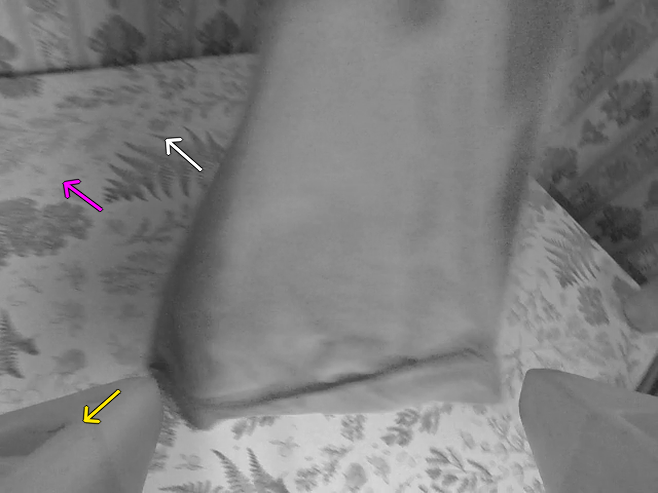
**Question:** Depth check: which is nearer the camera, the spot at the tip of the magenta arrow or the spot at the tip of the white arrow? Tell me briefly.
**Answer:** The spot at the tip of the magenta arrow is in front.

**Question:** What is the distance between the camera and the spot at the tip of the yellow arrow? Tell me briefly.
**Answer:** Maybe 7.1 cm.

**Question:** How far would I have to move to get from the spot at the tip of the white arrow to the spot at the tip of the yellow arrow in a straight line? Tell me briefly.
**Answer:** Around 45.8 cm, point to point.

